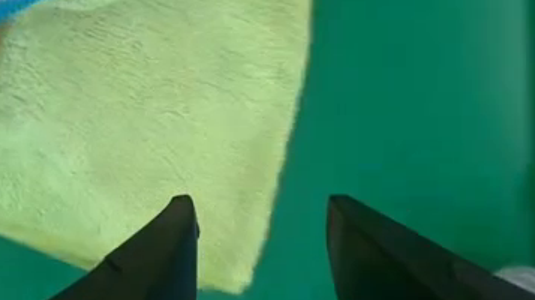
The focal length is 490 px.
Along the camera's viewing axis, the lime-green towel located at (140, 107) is 209 mm out.
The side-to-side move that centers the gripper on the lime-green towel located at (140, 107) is 41 mm left.
